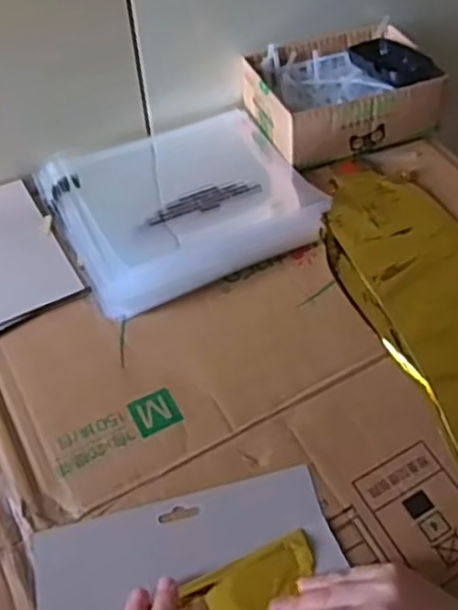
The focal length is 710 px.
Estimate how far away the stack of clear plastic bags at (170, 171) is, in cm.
69.7
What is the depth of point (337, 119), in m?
0.722
